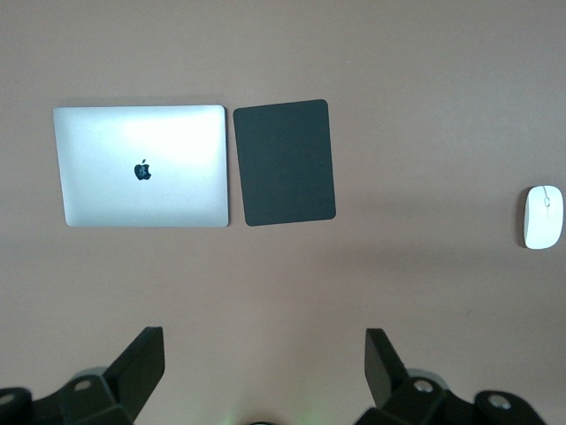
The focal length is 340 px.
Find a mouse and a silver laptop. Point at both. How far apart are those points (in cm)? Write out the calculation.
Mouse: at (545, 204), depth ≈ 58.2 cm
Silver laptop: at (140, 166), depth ≈ 60.6 cm
Offset across the image ≈ 70.6 cm
Depth offset = 60.6 − 58.2 = 2.4 cm
Straight-line distance = √(offset across the image² + depth offset²) = √(70.6² + 2.4²) = 70.6 cm
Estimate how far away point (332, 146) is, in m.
0.596
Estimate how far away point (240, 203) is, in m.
0.617
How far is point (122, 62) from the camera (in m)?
0.581
